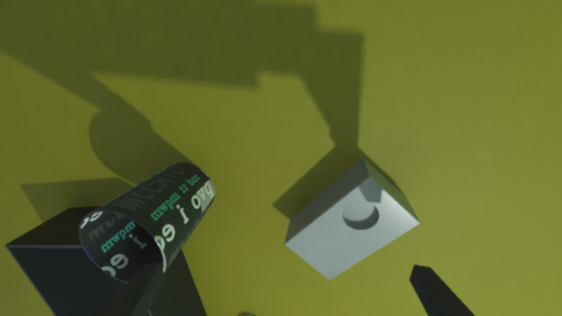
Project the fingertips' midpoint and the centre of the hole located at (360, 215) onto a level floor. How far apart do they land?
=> 3.6 cm
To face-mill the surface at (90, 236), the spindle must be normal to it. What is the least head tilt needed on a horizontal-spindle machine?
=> 2 deg
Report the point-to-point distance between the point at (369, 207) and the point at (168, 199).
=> 11.4 cm
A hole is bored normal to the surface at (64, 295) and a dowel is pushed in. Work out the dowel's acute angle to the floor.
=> 0 deg
